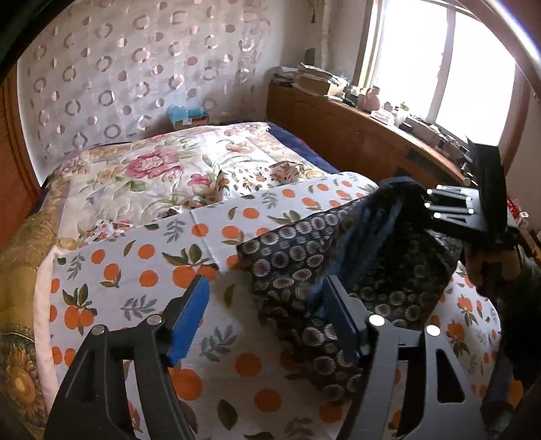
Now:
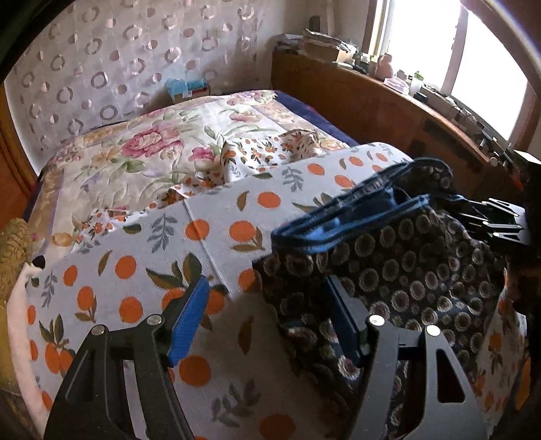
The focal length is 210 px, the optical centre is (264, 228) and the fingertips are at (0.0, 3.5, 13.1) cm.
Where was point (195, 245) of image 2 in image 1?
[198, 239]
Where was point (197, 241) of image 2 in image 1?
[199, 236]
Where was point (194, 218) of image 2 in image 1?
[197, 222]
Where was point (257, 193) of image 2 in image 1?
[243, 208]
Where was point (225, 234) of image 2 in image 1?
[219, 233]
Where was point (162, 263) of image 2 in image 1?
[174, 249]
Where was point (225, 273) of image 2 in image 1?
[217, 257]
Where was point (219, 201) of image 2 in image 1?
[215, 212]
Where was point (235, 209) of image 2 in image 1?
[226, 218]
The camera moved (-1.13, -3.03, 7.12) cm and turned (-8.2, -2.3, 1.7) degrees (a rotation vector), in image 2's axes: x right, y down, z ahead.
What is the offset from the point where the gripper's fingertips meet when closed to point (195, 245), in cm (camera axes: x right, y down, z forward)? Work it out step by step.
In image 1: (198, 239)
Lens distortion: small
With the camera's turn undone = (198, 239) rotated by (8.2, 2.3, -1.7) degrees = (207, 211)
Parallax in y = 211 - 245 = -34 px
Pixels from centre = 211 - 228 = -17 px
Depth = (focal length · move down - pixels from centre · move ahead) / parallax = (210 · (-3.03) - (-17) · 7.12) / (-34) = (-636.3 - (-121.04)) / (-34) = -515.26 / (-34) = 15.2 cm
Right of the camera ≈ -5.2 cm
Down from the camera ≈ 1.3 cm
Offset = (right, down, depth) - fingertips = (-5.2, 1.3, 15.2) - (0.0, 3.5, 13.1) = (-5.2, -2.2, 2.1) cm
Between the fingers? no
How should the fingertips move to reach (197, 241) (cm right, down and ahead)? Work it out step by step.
In image 1: (199, 236)
Lens distortion: small
With the camera's turn undone = (199, 236) rotated by (8.2, 2.3, -1.7) degrees = (208, 208)
Parallax in y = 208 - 241 = -33 px
Pixels from centre = 208 - 228 = -20 px
Depth = (focal length · move down - pixels from centre · move ahead) / parallax = (210 · (-3.03) - (-20) · 7.12) / (-33) = (-636.3 - (-142.4)) / (-33) = -493.9 / (-33) = 15.0 cm
Right of the camera ≈ -5.0 cm
Down from the camera ≈ 0.9 cm
Offset = (right, down, depth) - fingertips = (-5.0, 0.9, 15.0) - (0.0, 3.5, 13.1) = (-5.0, -2.6, 1.9) cm
Between the fingers? no
